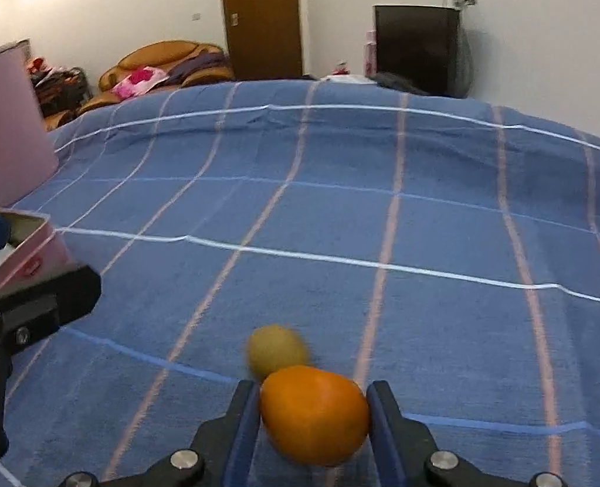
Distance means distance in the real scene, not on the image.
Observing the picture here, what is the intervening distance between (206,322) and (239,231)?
8.2 centimetres

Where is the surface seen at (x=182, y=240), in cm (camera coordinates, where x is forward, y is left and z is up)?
(24.2, 8.2, 0.4)

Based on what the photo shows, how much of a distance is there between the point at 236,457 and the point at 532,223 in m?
0.264

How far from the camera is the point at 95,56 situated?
10.799ft

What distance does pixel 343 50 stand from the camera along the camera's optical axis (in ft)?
9.462

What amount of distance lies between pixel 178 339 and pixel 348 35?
3143 millimetres

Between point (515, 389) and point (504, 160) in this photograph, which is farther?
point (504, 160)

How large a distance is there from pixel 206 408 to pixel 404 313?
0.348 ft

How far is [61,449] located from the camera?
0.390 feet

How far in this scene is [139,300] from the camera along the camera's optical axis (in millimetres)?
196

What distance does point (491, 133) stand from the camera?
0.273 m

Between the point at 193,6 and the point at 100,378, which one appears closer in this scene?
the point at 100,378

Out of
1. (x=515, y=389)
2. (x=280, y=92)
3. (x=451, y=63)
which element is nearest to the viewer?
(x=515, y=389)

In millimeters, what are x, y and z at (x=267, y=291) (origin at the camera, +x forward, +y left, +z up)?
(197, 18, -26)

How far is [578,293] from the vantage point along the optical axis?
6.80 inches

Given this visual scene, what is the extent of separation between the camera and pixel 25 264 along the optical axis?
7.05 inches

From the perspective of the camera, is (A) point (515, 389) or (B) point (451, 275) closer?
(A) point (515, 389)

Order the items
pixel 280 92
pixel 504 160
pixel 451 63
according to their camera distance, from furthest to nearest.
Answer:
pixel 451 63
pixel 280 92
pixel 504 160

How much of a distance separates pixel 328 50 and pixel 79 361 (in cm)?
374.6

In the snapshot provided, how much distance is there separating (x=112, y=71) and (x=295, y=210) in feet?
13.137

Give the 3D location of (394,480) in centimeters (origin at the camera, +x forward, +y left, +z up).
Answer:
(6.8, -2.2, -5.4)

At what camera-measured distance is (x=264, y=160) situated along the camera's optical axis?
0.324m

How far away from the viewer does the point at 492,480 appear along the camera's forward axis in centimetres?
6.1
